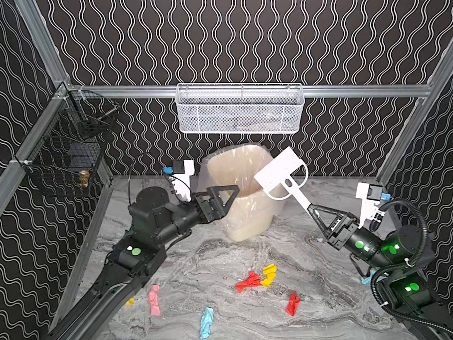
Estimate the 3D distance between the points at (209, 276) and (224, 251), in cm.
11.0
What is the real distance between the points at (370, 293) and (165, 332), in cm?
64.8
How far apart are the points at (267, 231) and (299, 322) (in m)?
0.33
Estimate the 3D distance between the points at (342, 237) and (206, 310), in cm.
49.1
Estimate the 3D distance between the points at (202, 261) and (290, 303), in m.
0.32
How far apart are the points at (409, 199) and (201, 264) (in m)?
0.81
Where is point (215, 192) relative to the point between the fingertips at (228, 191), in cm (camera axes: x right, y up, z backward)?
-2.5, -0.8, 9.1
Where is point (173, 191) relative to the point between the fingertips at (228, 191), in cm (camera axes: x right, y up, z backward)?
-11.4, -0.4, 6.7
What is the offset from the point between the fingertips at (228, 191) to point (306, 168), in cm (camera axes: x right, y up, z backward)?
17.1, 4.8, 3.7
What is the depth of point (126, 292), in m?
0.49
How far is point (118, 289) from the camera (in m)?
0.47
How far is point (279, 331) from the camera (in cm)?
84.5
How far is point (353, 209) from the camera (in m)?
1.13
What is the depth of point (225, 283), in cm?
93.4
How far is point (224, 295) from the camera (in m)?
0.91
